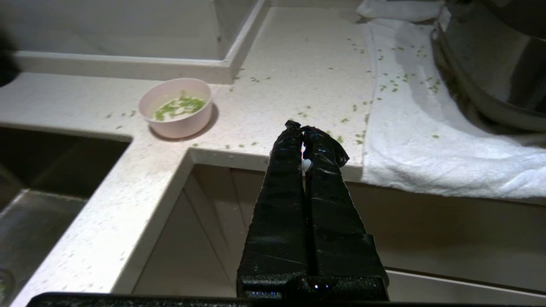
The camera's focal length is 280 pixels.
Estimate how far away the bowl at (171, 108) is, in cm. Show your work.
True size ≈ 11.9 cm
Opposite edges: (139, 110), (212, 106)
Size in pixels = √((212 - 139)² + (110 - 106)²) = 73 px
Depth = focal length × true size / size in pixels = 280 × 11.9 / 73 = 45.6 cm
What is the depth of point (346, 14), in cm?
76.4
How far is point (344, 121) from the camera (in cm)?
46.5
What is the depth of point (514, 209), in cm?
41.3
